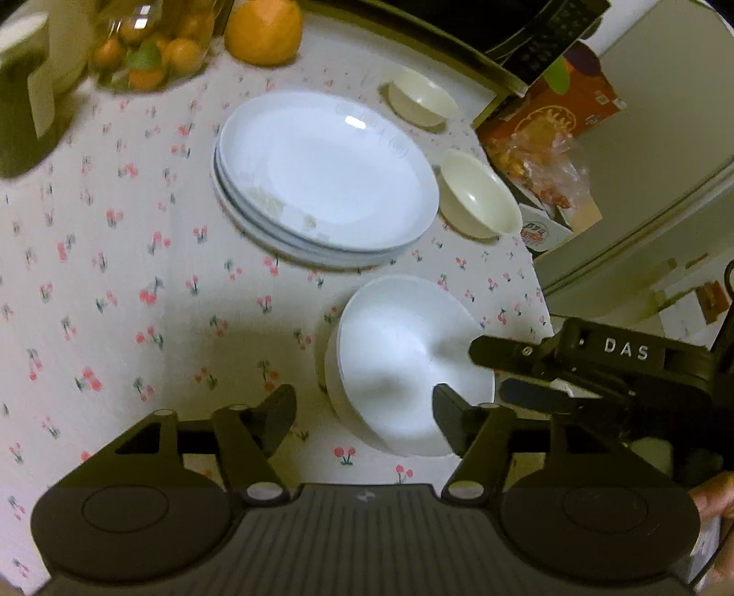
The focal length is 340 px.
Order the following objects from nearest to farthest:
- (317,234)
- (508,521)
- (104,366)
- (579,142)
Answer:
1. (508,521)
2. (104,366)
3. (317,234)
4. (579,142)

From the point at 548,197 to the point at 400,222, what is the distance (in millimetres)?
610

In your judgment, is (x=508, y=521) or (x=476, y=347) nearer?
(x=508, y=521)

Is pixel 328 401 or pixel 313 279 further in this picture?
pixel 313 279

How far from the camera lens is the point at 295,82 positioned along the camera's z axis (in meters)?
0.33

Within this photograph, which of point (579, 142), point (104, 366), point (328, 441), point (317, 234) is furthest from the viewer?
point (579, 142)

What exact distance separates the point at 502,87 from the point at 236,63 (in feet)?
1.46

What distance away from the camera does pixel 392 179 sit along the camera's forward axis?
0.946ft

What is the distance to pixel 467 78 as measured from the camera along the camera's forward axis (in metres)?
0.46

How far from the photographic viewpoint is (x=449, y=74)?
1.475ft

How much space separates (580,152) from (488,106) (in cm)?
28.2

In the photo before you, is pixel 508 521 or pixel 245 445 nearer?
pixel 508 521

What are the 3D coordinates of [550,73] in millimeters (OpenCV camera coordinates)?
(340, -436, 438)

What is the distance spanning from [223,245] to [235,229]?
0.054 ft

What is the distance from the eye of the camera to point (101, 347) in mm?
151

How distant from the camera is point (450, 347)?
0.21 meters

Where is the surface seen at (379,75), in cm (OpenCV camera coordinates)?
(2.3, -36.1, 43.1)

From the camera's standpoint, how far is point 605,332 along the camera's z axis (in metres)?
0.12

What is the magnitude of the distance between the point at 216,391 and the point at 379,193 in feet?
0.66

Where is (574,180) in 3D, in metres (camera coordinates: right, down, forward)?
(0.463, -0.291, 0.608)

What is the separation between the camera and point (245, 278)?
212 mm

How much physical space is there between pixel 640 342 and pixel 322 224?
20.2 cm

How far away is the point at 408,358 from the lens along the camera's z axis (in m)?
0.21
